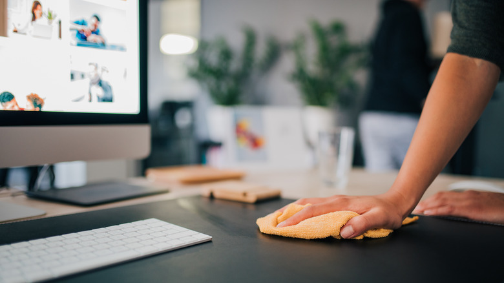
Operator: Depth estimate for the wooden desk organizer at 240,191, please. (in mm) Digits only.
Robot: 999
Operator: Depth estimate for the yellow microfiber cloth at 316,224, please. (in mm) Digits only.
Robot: 747
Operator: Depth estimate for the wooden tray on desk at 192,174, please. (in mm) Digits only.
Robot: 1242
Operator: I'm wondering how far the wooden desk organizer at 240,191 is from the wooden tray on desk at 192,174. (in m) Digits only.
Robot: 0.278
